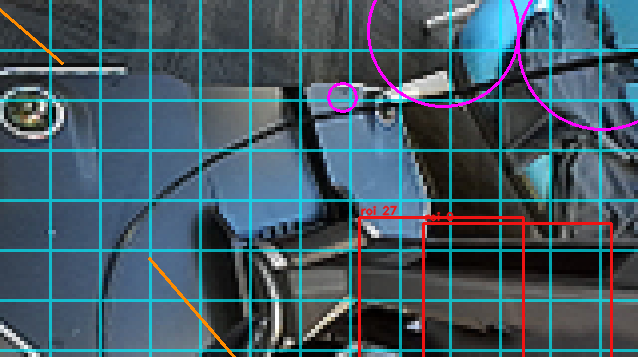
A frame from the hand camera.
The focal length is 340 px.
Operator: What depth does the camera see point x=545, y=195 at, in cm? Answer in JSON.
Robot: {"estimate_cm": 77.1}
